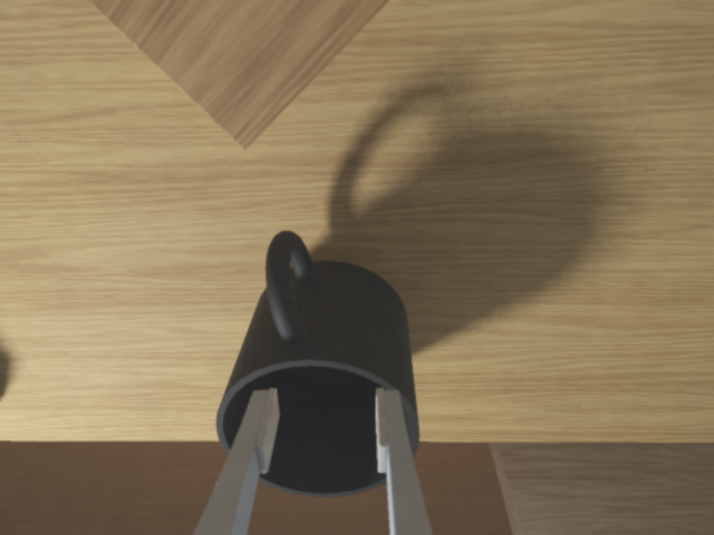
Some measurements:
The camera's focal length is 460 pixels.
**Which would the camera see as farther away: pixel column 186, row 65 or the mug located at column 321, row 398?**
The mug located at column 321, row 398

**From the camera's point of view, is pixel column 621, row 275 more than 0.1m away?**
Yep

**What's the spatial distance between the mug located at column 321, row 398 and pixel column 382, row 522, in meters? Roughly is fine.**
About 1.80m

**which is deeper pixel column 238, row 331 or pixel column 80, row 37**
Pixel column 238, row 331

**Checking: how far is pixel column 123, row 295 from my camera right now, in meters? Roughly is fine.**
About 0.26m

